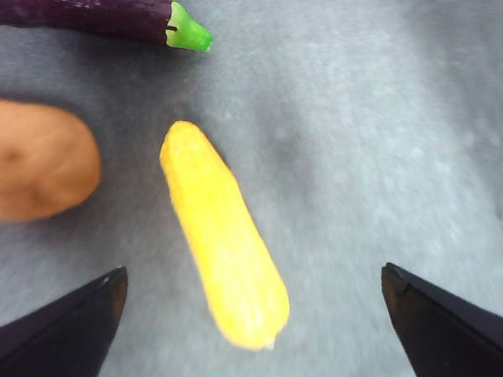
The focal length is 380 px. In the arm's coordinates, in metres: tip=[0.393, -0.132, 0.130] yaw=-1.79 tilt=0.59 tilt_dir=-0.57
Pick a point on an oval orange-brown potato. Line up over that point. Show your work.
Oval orange-brown potato: at (32, 159)
Where the gripper would land: (225, 276)
Offset right in the image ≈ -0.094 m
Offset up in the image ≈ 0.055 m
Image right, in the arm's axes = (cos(yaw), sin(yaw)) = (cos(-1.79), sin(-1.79)) = (-0.217, -0.976)
Image up, in the arm's axes = (-sin(yaw), cos(yaw)) = (0.976, -0.217)
Move = offset right · image right + offset up · image up = -0.094 · (-0.217, -0.976) + 0.055 · (0.976, -0.217) = (0.074, 0.080) m
New position = tip + move = (0.393, -0.132) + (0.074, 0.080) = (0.467, -0.052) m
Length of the move = √(0.074² + 0.080²) = 0.109 m
Lined up already (within 0.02 m)? 0.109 ≥ 0.02, so no
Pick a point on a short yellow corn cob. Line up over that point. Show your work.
Short yellow corn cob: at (222, 233)
Where the gripper would land: (225, 276)
Offset right in the image ≈ -0.002 m
Offset up in the image ≈ 0.023 m
Image right, in the arm's axes = (cos(yaw), sin(yaw)) = (cos(-1.79), sin(-1.79)) = (-0.217, -0.976)
Image up, in the arm's axes = (-sin(yaw), cos(yaw)) = (0.976, -0.217)
Move = offset right · image right + offset up · image up = -0.002 · (-0.217, -0.976) + 0.023 · (0.976, -0.217) = (0.023, -0.003) m
New position = tip + move = (0.393, -0.132) + (0.023, -0.003) = (0.416, -0.135) m
Length of the move = √(0.023² + (-0.003)²) = 0.023 m
Lined up already (within 0.02 m)? 0.023 ≥ 0.02, so no
